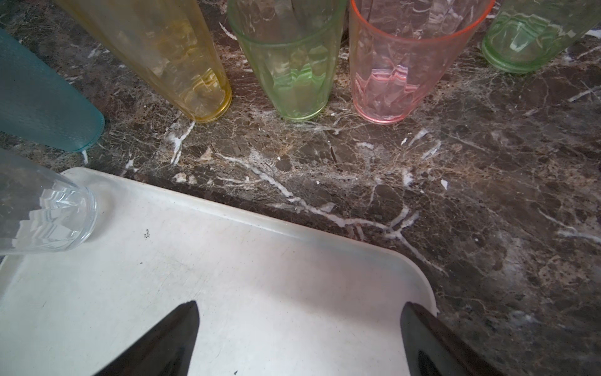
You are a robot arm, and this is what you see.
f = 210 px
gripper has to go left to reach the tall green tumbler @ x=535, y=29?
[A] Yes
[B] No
[B]
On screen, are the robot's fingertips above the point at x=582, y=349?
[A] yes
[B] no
[A]
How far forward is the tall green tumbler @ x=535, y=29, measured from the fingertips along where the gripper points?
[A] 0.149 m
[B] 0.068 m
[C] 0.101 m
[A]
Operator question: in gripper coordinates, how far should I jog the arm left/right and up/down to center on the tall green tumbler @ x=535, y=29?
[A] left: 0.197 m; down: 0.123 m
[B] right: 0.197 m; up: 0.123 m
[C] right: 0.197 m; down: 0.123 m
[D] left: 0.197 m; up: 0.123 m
[B]
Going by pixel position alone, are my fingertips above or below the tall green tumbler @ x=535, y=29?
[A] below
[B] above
[A]
